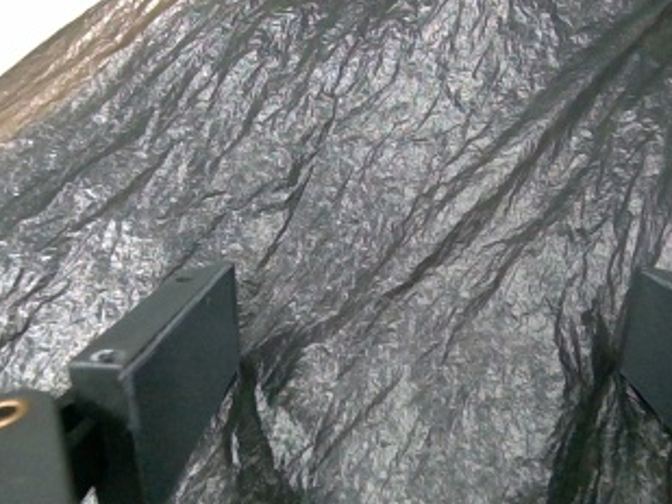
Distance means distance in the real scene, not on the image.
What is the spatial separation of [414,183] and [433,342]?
41mm

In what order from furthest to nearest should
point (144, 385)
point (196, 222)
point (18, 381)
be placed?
point (196, 222)
point (18, 381)
point (144, 385)

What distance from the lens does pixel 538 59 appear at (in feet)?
0.442

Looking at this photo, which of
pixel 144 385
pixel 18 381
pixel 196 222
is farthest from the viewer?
pixel 196 222

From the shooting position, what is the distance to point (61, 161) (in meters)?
0.132

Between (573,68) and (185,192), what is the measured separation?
0.114 m

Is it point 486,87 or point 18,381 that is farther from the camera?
point 486,87

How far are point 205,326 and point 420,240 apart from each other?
0.184 ft

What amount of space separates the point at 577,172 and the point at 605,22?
0.062 meters

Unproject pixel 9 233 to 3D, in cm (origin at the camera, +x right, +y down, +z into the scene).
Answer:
(-8.0, -0.5, 12.4)

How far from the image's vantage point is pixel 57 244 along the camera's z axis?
0.122 metres

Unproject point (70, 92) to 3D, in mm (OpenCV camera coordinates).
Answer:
(-75, -46, 143)

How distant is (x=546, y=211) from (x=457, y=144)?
0.029 meters

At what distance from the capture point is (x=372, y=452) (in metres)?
0.095

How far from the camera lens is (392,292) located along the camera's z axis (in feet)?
0.353

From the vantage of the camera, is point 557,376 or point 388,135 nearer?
point 557,376

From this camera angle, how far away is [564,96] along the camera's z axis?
127mm

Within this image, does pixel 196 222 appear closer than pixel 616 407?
No

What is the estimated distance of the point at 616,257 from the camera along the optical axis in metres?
0.104

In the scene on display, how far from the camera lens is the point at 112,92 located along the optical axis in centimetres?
14.2

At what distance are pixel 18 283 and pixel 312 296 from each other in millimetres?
70

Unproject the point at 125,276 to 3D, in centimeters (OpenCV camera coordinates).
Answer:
(-4.8, 0.6, 11.4)

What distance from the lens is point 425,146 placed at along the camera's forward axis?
0.407 feet
